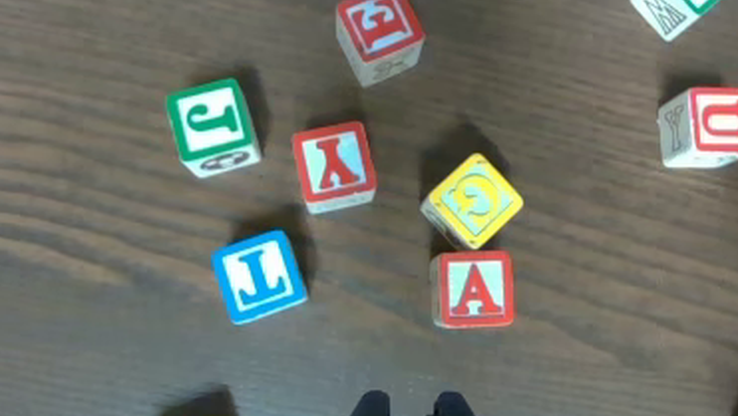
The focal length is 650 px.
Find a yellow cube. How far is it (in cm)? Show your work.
Pixel: (470, 206)
Edge pixels: (444, 232), (500, 176)
Size in the image = √((500 − 444)² + (232 − 176)²) = 79 px
Actual size ≈ 3.3 cm
Distance = focal length × actual size / size in the image = 650 × 3.3 / 79 = 27.2 cm
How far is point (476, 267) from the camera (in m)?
0.264
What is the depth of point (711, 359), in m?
0.299
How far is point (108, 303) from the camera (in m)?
0.277
